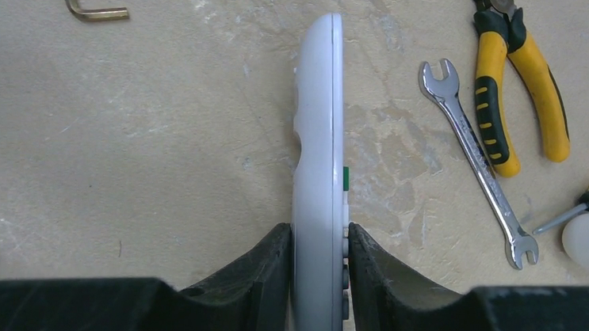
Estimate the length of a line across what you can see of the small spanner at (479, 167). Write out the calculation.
Physical size ≈ 11.7 cm
Endpoints: (438, 80), (522, 258)
Size in the image = √((522 - 438)² + (258 - 80)²) = 197 px
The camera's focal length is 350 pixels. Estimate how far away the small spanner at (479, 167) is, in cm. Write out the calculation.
Distance from the camera = focal length · physical size / size in the image = 350 · 11.7 / 197 = 20.8 cm
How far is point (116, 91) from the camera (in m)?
0.15
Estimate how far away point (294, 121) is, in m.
0.14
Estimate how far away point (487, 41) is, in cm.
19.8
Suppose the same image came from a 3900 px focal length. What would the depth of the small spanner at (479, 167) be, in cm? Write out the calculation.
Distance from the camera = focal length · physical size / size in the image = 3900 · 11.7 / 197 = 231.6 cm
